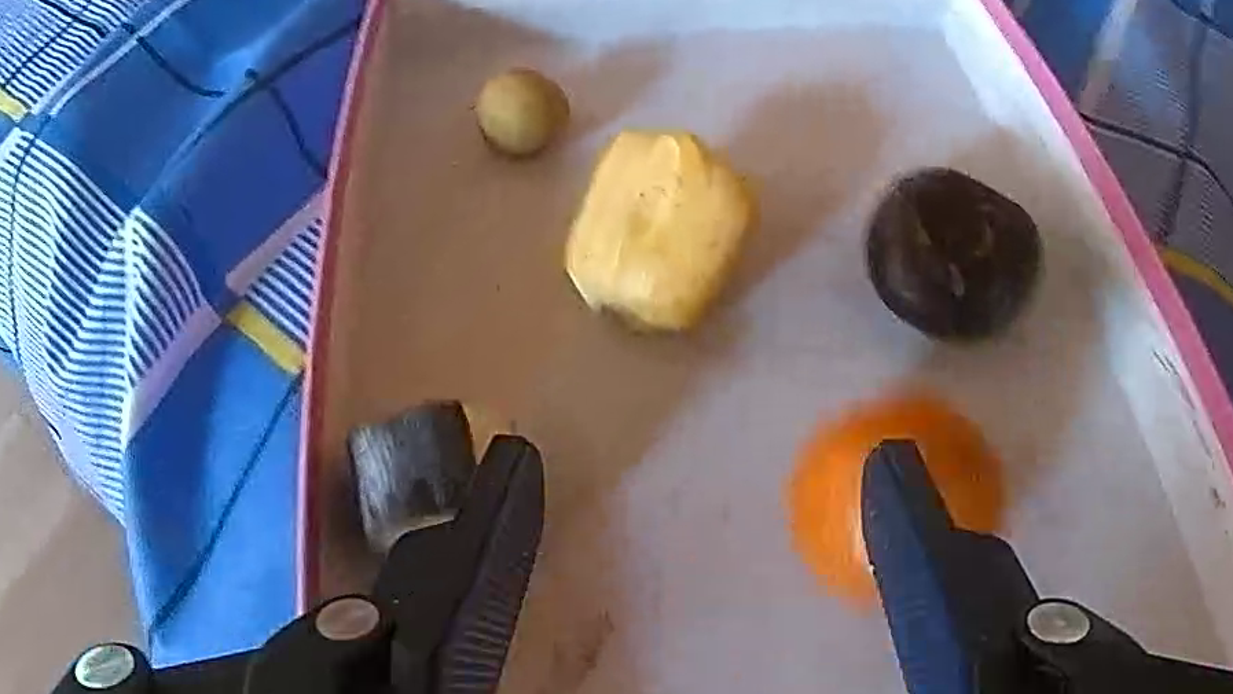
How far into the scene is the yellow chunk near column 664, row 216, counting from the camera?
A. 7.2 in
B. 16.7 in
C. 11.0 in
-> A.
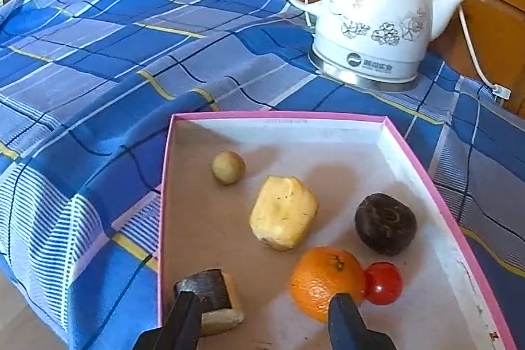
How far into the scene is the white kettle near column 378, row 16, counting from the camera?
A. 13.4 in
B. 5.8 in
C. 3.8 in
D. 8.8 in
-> A.
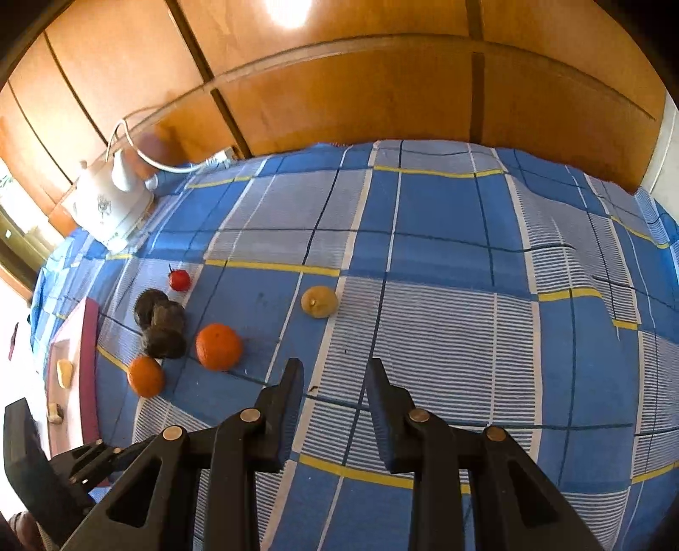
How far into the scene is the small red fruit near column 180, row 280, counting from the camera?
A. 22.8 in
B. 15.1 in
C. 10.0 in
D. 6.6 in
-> C.
